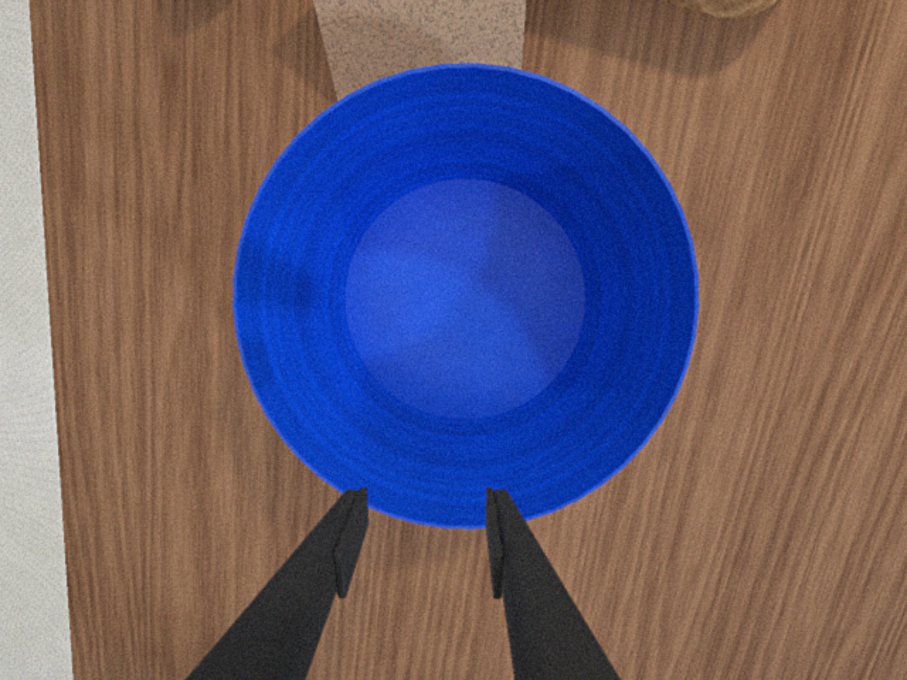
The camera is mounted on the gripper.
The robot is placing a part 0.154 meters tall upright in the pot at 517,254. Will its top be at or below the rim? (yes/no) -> No
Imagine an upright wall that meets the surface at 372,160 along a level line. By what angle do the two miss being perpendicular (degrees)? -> 73°
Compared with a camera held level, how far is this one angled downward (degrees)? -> 79°
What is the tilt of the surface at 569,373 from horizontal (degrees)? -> 70°
